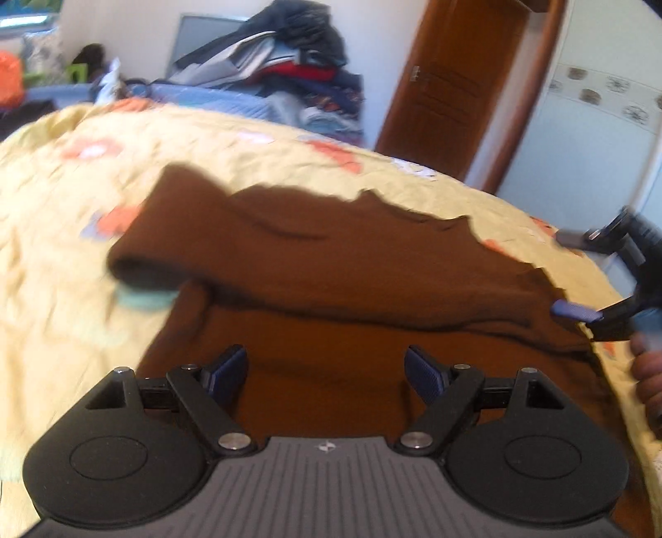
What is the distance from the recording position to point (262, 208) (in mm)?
256

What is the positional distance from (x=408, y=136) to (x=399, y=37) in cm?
82.7

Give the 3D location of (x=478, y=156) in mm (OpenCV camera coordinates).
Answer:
(1313, -1047, 2337)

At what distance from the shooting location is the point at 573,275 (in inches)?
17.66

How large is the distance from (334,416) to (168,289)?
11.8cm

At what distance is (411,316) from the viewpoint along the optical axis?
0.203 m

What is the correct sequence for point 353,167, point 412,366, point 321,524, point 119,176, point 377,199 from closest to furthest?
point 321,524 < point 412,366 < point 119,176 < point 377,199 < point 353,167

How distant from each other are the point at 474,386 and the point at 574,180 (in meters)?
1.335

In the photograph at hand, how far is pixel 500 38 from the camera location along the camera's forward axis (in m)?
1.694

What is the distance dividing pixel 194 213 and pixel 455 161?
8.736 feet

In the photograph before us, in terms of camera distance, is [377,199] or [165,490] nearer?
[165,490]

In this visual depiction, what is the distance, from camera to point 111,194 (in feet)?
0.748

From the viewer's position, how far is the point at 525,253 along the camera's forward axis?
1.406 feet

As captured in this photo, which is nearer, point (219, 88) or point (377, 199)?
point (377, 199)

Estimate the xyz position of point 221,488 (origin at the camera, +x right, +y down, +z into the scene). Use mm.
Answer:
(-19, 39, 44)

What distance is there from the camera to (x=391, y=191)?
0.439m

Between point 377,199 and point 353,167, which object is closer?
point 377,199

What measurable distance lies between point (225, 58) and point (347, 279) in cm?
166.0

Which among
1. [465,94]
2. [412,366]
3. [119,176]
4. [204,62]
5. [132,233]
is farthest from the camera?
[465,94]

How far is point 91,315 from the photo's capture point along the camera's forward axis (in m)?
0.135

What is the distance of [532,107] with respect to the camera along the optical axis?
3.666 ft

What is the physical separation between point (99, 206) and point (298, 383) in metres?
0.225

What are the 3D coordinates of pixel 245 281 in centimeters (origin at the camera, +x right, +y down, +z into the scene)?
(-4.9, 0.3, 18.0)
